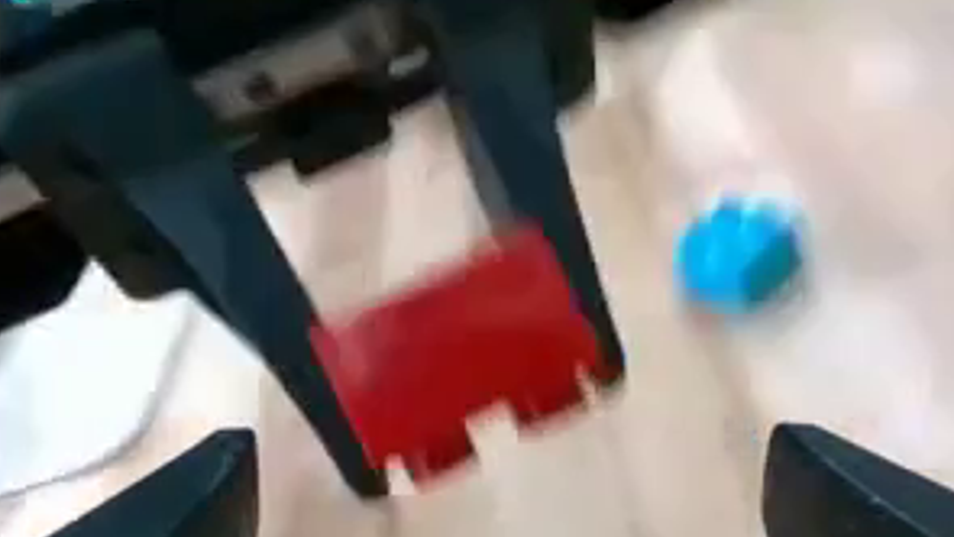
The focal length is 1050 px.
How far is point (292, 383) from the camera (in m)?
0.14
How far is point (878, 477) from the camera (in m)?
0.09
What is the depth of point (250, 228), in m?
0.15
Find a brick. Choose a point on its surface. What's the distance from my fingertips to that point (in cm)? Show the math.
Where the fingertips would meet: pixel (521, 468), depth ≈ 11.0 cm
Brick: pixel (464, 357), depth ≈ 12.8 cm
Ahead = object depth - fingertip depth = 12.8 - 11.0 = 1.8 cm
Right of the fingertips ≈ -0.5 cm
Down from the fingertips ≈ -1.0 cm
Distance = √(ahead² + right² + down²) = √(1.8² + (-0.5)² + (-1.0)²) = 2.1 cm
